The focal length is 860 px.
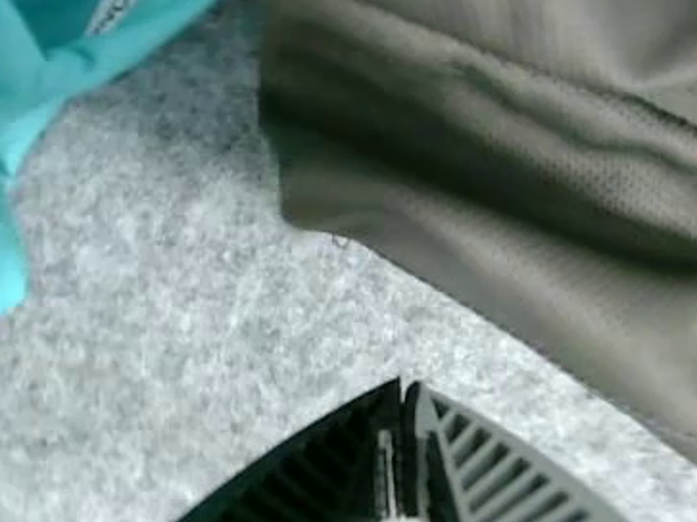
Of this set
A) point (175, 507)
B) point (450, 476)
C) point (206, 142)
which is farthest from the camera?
point (175, 507)

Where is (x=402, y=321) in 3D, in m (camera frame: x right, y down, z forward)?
(0.010, 0.011, 0.158)

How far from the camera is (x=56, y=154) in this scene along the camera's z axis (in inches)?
6.21

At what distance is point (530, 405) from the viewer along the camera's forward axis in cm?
16.0

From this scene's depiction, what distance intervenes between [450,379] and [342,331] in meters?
0.022

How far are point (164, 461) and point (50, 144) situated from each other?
63mm

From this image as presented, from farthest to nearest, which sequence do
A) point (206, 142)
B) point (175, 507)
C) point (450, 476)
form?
1. point (175, 507)
2. point (206, 142)
3. point (450, 476)

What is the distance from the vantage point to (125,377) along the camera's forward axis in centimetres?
16.9

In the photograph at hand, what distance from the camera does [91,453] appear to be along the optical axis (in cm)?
17.5

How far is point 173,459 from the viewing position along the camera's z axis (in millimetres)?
173

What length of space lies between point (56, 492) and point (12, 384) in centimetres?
2.4

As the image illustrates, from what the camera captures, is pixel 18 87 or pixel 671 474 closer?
pixel 18 87

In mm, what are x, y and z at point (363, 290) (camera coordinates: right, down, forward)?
(3, 5, 157)

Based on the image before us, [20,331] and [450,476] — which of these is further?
[20,331]

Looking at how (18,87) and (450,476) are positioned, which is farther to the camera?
(18,87)

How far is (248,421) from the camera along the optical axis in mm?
168

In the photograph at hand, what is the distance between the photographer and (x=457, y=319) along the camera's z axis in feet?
0.515

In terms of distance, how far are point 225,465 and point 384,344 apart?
0.133 feet

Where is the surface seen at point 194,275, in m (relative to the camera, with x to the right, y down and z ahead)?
(-0.028, 0.003, 0.161)

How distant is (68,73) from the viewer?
129 mm

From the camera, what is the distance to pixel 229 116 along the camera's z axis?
0.152 m
